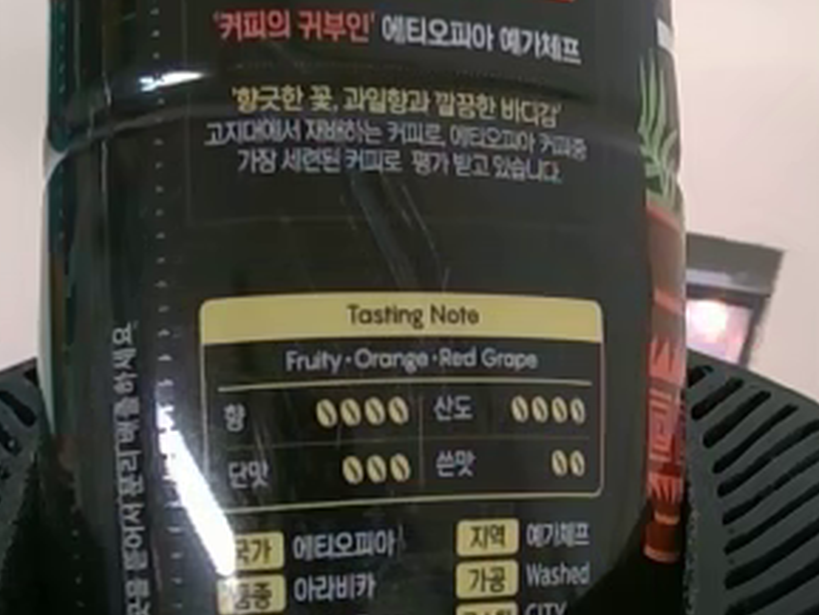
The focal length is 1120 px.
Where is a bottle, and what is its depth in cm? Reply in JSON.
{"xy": [369, 233], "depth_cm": 8.6}
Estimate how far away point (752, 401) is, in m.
0.11
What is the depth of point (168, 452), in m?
0.09
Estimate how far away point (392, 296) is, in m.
0.09
